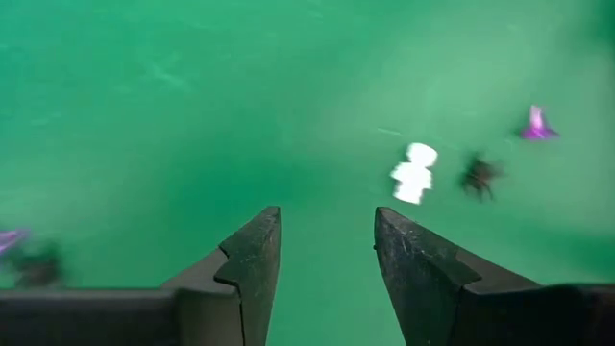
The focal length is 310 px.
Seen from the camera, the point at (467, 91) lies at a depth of 20 cm.
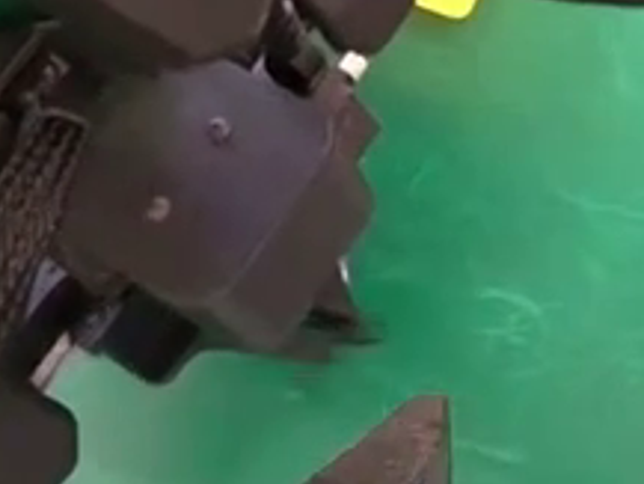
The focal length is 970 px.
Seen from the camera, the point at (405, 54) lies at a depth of 35 cm.
